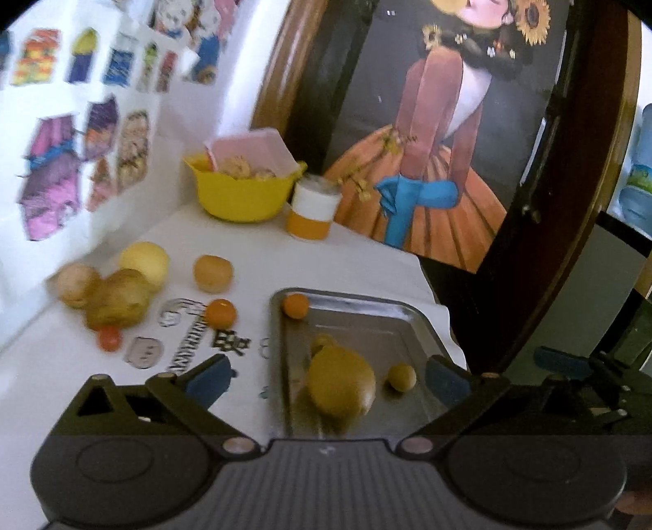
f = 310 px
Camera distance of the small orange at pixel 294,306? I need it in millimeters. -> 334 mm
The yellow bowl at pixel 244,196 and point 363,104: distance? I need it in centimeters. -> 49.0 cm
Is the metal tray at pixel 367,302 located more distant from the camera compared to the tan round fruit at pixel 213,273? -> yes
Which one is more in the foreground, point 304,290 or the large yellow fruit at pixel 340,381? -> the large yellow fruit at pixel 340,381
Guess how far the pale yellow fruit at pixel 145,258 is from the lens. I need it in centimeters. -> 27.5 cm
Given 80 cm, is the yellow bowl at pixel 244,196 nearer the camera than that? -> yes
